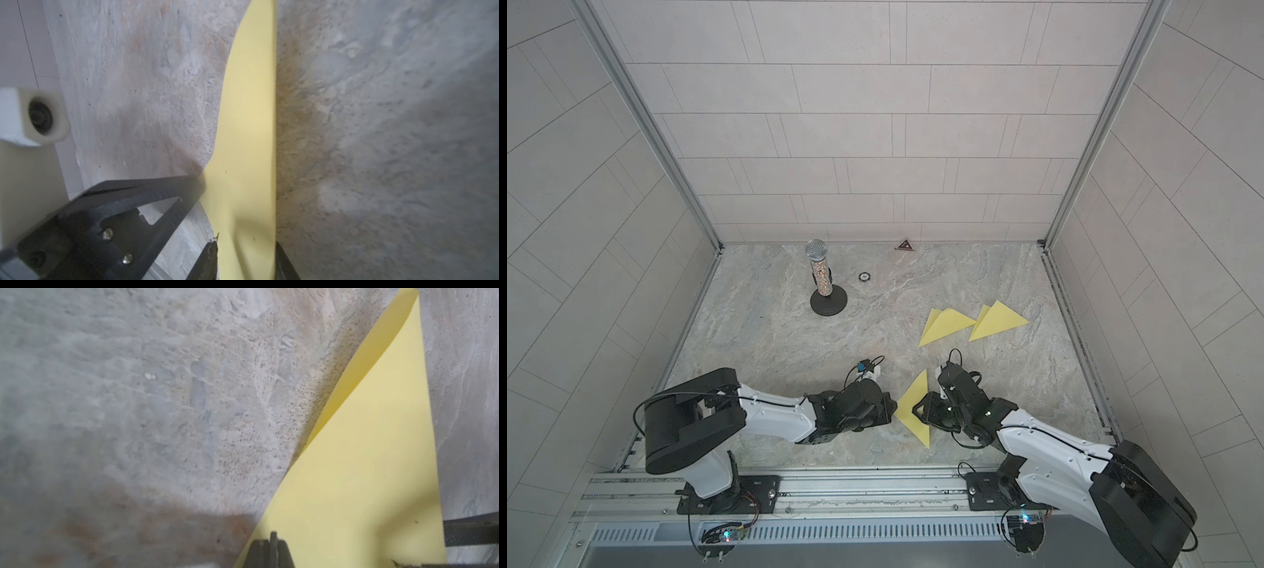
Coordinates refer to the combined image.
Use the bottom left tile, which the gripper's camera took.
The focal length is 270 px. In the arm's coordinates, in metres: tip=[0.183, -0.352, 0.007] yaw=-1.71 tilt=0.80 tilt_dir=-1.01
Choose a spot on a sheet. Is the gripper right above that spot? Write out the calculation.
Sheet: at (370, 435)
Spot straight below the gripper: (270, 546)
Gap right in the image ≈ 0.046 m
Gap up in the image ≈ 0.034 m
Image right, in the arm's axes = (cos(yaw), sin(yaw)) = (cos(-1.71), sin(-1.71)) = (-0.139, -0.990)
Image up, in the arm's axes = (-sin(yaw), cos(yaw)) = (0.990, -0.139)
Move = gap right × image right + gap up × image up = 0.046 × (-0.139, -0.990) + 0.034 × (0.990, -0.139) = (0.027, -0.050) m
New position = tip + move = (0.183, -0.352) + (0.027, -0.050) = (0.210, -0.402) m
Length of the move = √(0.027² + (-0.050)²) = 0.057 m
Lined up (within 0.02 m)? 0.057 ≥ 0.02, so no
